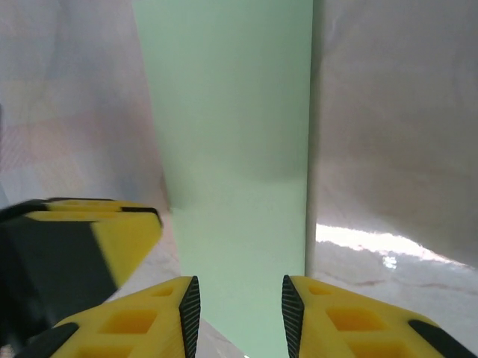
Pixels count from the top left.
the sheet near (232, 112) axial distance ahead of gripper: 6 centimeters
